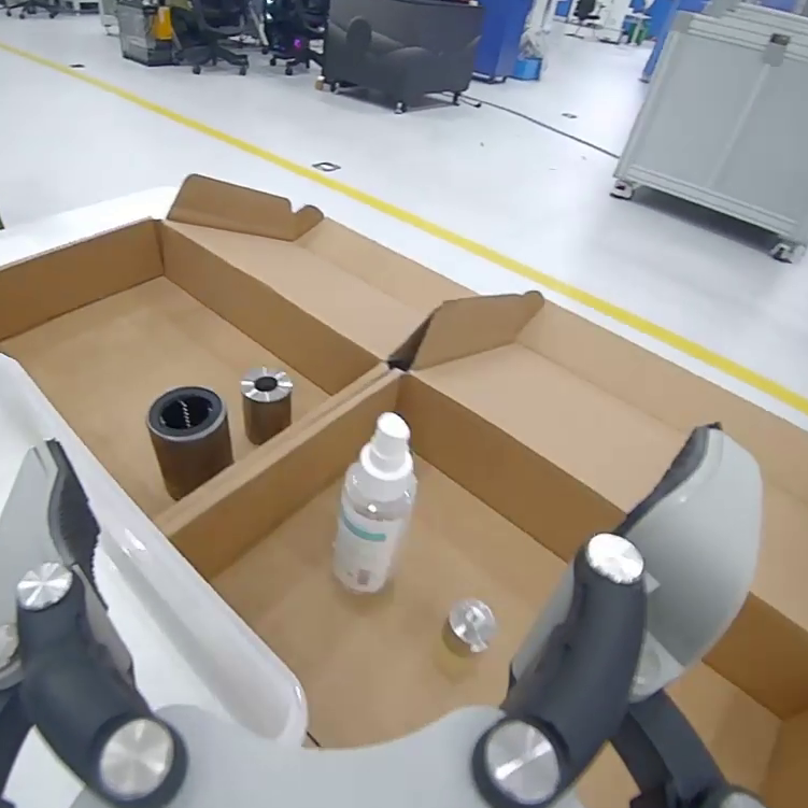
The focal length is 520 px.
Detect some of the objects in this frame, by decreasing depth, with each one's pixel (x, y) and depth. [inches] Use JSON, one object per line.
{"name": "small metal cylinder", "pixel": [267, 394], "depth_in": 14.8}
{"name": "small metal cylinder", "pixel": [188, 426], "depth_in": 14.0}
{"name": "small metal cylinder", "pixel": [470, 625], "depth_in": 10.5}
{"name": "clear spray bottle", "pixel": [379, 490], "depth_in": 10.1}

